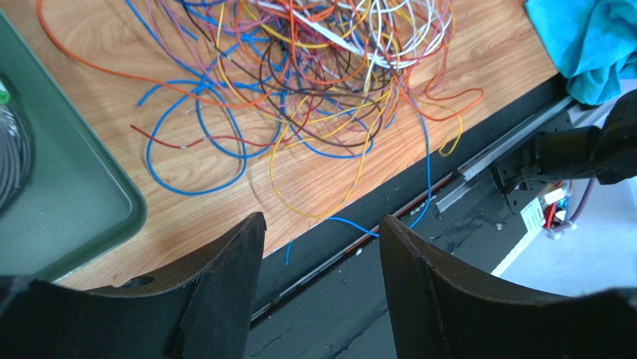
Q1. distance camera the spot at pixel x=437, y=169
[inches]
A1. The spot at pixel x=437, y=169 sits about 13.6 inches away.

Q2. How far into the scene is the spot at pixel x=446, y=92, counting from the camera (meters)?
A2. About 0.355 meters from the camera.

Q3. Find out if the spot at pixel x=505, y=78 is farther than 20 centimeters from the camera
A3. Yes

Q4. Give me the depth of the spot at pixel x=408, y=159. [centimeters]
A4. It's roughly 32.0 centimeters from the lens.

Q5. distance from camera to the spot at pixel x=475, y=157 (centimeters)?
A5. Estimated at 37.8 centimeters.

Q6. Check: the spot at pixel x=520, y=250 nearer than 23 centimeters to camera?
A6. No

